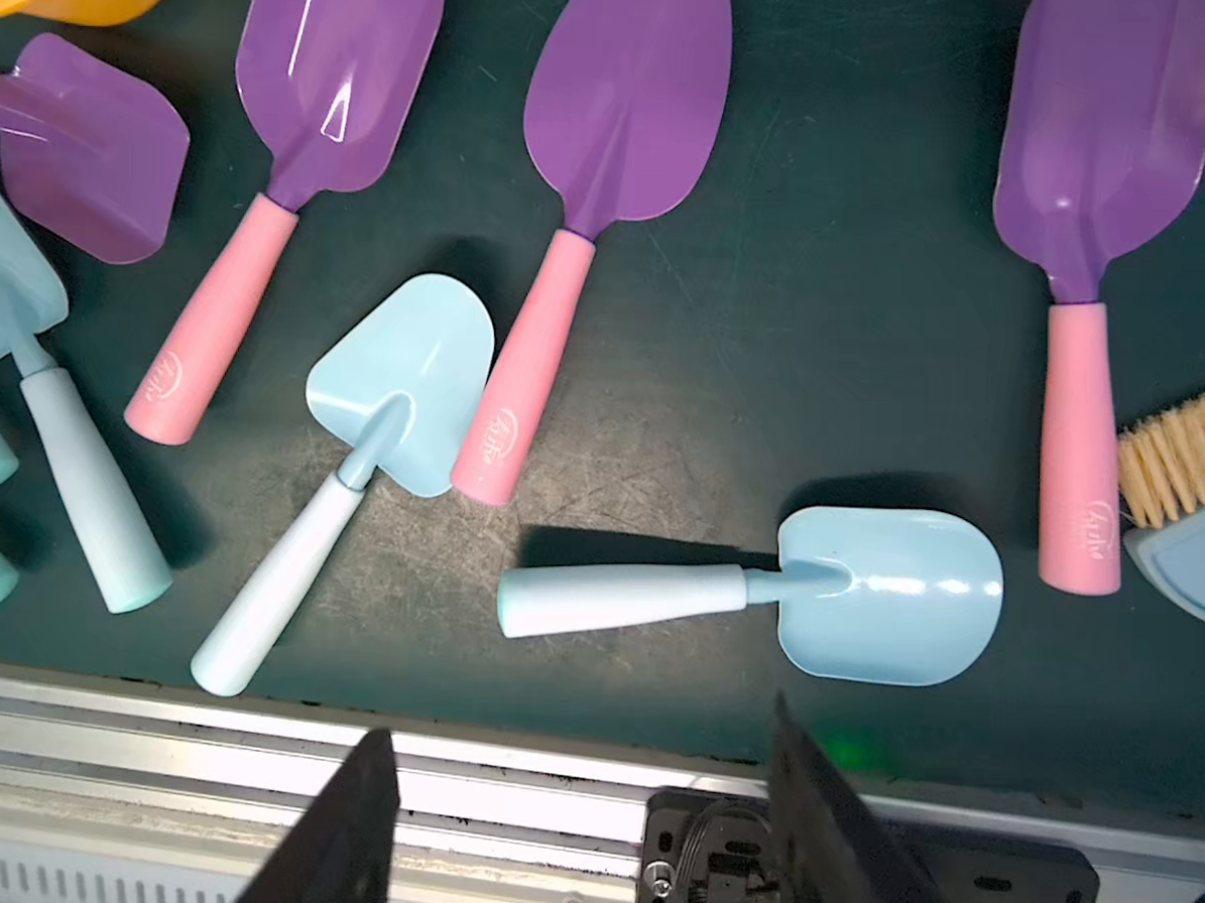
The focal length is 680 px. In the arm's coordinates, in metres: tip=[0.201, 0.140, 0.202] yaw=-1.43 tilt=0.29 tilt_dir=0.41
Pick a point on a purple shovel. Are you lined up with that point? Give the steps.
Purple shovel: at (1124, 51)
Going straight down, the gripper lands at: (611, 437)
Gap right in the picture ≈ 0.175 m
Gap up in the picture ≈ 0.135 m
Picture right, in the arm's axes = (cos(yaw), sin(yaw)) = (cos(-1.43), sin(-1.43)) = (0.140, -0.990)
Picture up, in the arm's axes = (-sin(yaw), cos(yaw)) = (0.990, 0.140)
Move = gap right × picture right + gap up × picture up = 0.175 × (0.140, -0.990) + 0.135 × (0.990, 0.140) = (0.158, -0.154) m
Target = tip + move = (0.201, 0.140) + (0.158, -0.154) = (0.359, -0.014) m
Length of the move = √(0.158² + (-0.154)²) = 0.221 m
Lined up (within 0.02 m)? 0.221 ≥ 0.02, so no
